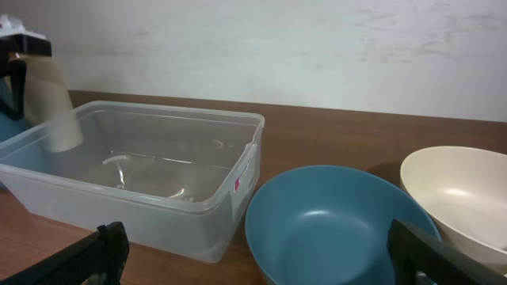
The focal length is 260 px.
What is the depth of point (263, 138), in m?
0.507
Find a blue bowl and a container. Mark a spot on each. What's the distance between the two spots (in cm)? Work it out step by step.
Blue bowl: at (325, 209), depth ≈ 31.2 cm
Container: at (159, 171), depth ≈ 42.4 cm
Gap across the image ≈ 24.3 cm
Depth gap = 42.4 - 31.2 = 11.2 cm
Straight-line distance = √(gap across the image² + depth gap²) = √(24.3² + 11.2²) = 26.8 cm
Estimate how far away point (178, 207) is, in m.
0.224
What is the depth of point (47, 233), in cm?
32.4
